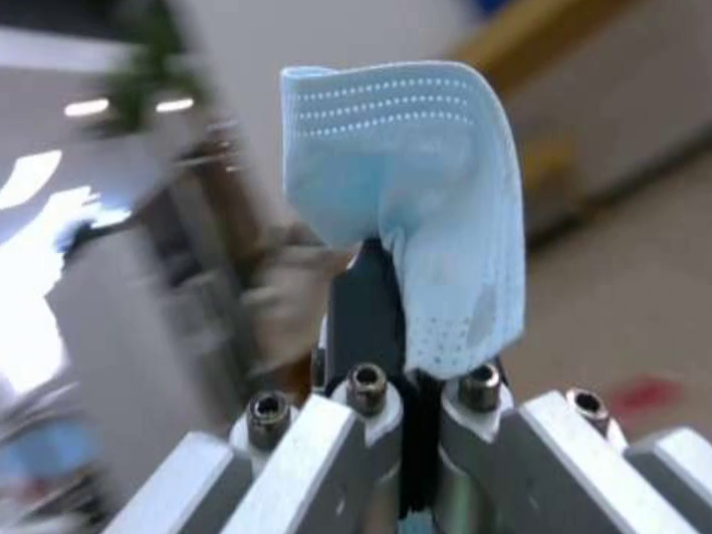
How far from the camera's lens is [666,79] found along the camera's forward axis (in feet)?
6.99

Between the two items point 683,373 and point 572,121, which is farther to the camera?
point 572,121

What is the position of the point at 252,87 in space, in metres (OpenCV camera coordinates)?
(-0.571, -0.748, 2.694)

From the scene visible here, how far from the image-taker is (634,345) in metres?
1.13

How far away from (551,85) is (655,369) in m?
1.52

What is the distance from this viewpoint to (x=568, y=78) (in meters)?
2.25

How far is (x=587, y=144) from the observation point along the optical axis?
2266 millimetres

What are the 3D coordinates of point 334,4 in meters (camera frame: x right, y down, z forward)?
(-0.105, -1.002, 2.469)

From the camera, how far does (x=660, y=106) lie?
2148 millimetres

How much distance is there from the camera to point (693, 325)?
1067mm

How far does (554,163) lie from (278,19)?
1509 millimetres

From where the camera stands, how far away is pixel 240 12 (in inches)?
104.72

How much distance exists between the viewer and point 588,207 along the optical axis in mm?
2232

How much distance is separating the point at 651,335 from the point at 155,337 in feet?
6.92

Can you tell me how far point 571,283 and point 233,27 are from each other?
202.8 centimetres

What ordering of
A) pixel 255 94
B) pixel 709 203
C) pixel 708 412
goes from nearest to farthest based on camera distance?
pixel 708 412, pixel 709 203, pixel 255 94

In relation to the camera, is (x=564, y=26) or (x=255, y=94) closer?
(x=564, y=26)
